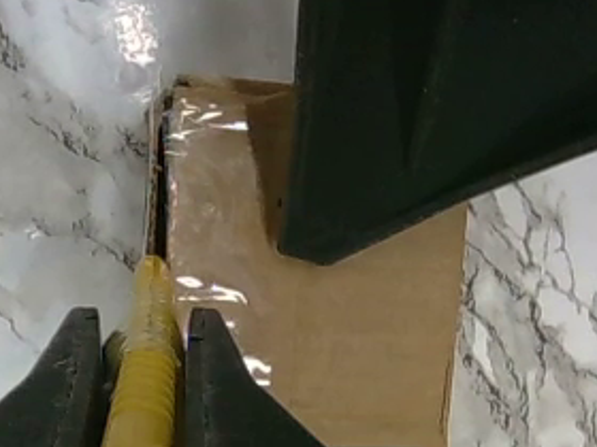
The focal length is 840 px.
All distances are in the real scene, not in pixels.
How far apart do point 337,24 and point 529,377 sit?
0.603ft

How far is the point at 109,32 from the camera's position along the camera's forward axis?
0.814 ft

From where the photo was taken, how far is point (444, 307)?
204mm

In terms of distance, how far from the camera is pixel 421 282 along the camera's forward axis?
20.2 cm

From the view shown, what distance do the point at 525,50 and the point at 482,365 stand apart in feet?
0.54

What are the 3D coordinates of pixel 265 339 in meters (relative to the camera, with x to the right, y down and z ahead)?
(-0.008, 0.027, 0.194)

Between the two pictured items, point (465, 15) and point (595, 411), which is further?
point (595, 411)

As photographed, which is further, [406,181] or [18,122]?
[18,122]

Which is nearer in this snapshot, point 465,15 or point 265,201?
point 465,15

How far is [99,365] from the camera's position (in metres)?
0.11

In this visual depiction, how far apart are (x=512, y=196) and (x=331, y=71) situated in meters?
0.15

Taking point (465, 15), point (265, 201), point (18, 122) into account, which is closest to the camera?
point (465, 15)

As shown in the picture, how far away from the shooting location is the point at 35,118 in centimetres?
24.4

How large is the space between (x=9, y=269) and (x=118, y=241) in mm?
34

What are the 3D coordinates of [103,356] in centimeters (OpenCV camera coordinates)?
(-2.9, 1.9, 12.0)

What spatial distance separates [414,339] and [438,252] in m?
0.02

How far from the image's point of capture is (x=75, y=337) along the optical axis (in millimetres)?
124

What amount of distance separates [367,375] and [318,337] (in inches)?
0.59

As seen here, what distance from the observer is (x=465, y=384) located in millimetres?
287

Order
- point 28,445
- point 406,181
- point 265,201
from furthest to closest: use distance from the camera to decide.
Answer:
point 265,201
point 406,181
point 28,445

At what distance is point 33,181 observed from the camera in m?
0.25

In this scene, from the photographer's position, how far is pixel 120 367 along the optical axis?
116mm

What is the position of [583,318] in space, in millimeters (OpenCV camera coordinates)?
(95, 32, 297)
